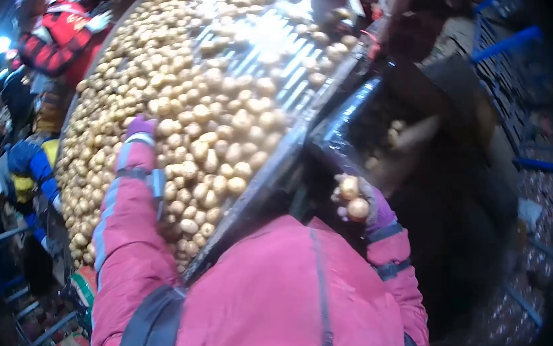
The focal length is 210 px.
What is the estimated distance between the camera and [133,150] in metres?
0.37

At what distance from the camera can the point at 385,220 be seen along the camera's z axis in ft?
1.21

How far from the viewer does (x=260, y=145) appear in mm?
527

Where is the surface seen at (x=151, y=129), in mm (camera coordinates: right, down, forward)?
(-314, -112, 441)

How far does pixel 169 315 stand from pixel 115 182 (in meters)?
0.27

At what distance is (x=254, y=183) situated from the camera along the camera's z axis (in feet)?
1.68

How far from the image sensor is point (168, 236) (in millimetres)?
530

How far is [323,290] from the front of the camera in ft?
0.65

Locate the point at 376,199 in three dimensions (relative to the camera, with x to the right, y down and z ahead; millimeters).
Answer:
(202, 51, 378)

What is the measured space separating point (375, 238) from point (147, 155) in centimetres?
51.9

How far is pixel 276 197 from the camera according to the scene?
134.0 centimetres

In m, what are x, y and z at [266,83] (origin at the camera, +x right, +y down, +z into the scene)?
(-0.024, -0.243, 0.518)

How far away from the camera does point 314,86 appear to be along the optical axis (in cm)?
51.8

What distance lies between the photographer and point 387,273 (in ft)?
1.12

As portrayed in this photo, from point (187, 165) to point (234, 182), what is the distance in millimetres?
135
